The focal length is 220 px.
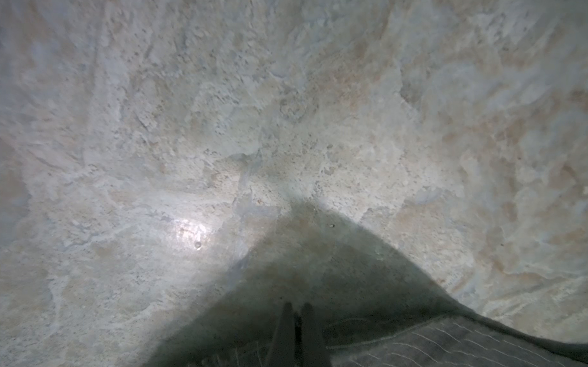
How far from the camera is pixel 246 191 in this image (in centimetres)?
11.3

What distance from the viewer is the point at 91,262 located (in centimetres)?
11.8

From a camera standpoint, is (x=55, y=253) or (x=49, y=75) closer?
(x=49, y=75)

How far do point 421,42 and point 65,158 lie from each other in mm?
170

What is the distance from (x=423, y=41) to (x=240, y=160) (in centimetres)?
9.9

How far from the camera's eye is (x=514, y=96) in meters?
0.11

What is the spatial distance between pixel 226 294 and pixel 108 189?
0.08m

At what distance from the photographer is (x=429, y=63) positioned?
10.1 centimetres

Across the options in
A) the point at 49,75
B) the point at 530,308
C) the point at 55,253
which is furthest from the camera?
the point at 530,308

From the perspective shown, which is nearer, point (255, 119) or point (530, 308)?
point (255, 119)

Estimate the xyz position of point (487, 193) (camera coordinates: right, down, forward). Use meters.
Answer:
(0.115, 0.006, 0.127)

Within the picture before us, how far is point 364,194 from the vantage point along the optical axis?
0.12m

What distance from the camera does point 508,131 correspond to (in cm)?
11.6

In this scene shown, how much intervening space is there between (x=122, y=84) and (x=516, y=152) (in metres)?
0.20

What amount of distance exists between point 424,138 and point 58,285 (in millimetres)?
216

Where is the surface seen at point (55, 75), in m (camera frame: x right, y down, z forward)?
(-0.098, -0.041, 0.090)

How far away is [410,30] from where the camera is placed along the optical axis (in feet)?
0.32

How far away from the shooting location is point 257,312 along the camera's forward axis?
0.14m

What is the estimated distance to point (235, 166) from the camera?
0.11m

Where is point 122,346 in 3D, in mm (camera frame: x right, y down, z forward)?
(-113, 101, 139)

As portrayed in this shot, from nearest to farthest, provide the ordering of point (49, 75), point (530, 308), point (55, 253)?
point (49, 75) → point (55, 253) → point (530, 308)

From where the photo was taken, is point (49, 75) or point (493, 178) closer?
point (49, 75)
